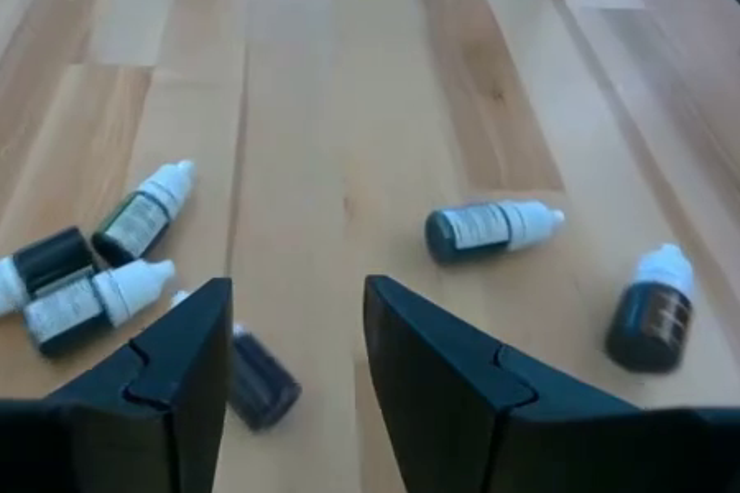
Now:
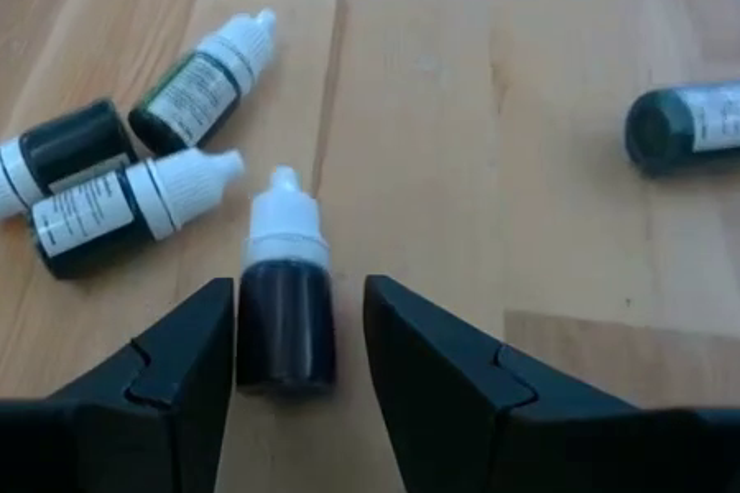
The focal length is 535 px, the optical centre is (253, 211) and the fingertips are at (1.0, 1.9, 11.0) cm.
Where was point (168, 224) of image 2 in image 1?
[125, 314]
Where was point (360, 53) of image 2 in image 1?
[253, 187]
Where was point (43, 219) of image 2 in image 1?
[35, 315]
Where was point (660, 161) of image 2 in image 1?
[442, 255]
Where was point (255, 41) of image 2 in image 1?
[179, 182]
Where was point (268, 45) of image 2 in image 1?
[188, 184]
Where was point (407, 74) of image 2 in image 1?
[286, 202]
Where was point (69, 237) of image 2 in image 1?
[55, 327]
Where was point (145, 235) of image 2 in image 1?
[106, 324]
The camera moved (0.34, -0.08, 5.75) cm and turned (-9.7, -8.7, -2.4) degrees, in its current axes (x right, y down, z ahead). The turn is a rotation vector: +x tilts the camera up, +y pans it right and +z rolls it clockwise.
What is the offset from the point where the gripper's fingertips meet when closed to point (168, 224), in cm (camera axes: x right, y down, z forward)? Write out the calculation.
Match in image 1: (125, 314)
Lens distortion: small
Without the rotation = (125, 314) rotated by (9.7, 8.7, 2.4) degrees = (208, 217)
Parallax in x = 208 - 168 = 40 px
Pixels from centre = 208 - 253 = -45 px
Depth = (focal length * move right - pixels from centre * move ahead) / parallax = (535 * 0.34 - (-45) * 5.75) / 40 = (181.9 - (-258.75)) / 40 = 440.65 / 40 = 11.0 cm
Right of the camera = (x - centre x) * depth / focal length = (168 - 253) * 11.0 / 535 = -1.7 cm
Down from the camera = (y - centre y) * depth / focal length = (224 - 211) * 11.0 / 535 = 0.3 cm
From the fingertips = (right, down, depth) - fingertips = (-1.7, 0.3, 11.0) - (1.0, 1.9, 11.0) = (-2.7, -1.6, 0.0) cm
Between the fingers? maybe
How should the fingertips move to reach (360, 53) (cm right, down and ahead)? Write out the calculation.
Match in image 1: (253, 187)
Lens distortion: small
Without the rotation = (253, 187) rotated by (9.7, 8.7, 2.4) degrees = (339, 95)
Parallax in y = 95 - 53 = 42 px
Pixels from centre = 95 - 211 = -116 px
Depth = (focal length * move down - pixels from centre * move ahead) / parallax = (535 * (-0.08) - (-116) * 5.75) / 42 = (-42.8 - (-667)) / 42 = 624.2 / 42 = 14.9 cm
Right of the camera = (x - centre x) * depth / focal length = (360 - 253) * 14.9 / 535 = 3.0 cm
Down from the camera = (y - centre y) * depth / focal length = (53 - 211) * 14.9 / 535 = -4.4 cm
From the fingertips = (right, down, depth) - fingertips = (3.0, -4.4, 14.9) - (1.0, 1.9, 11.0) = (2.0, -6.3, 3.9) cm
Between the fingers? no
